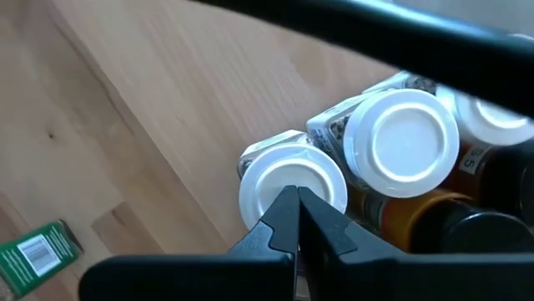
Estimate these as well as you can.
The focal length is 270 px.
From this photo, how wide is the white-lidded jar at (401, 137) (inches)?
~1.7 inches
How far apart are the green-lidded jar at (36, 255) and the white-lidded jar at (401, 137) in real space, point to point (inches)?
~11.1 inches
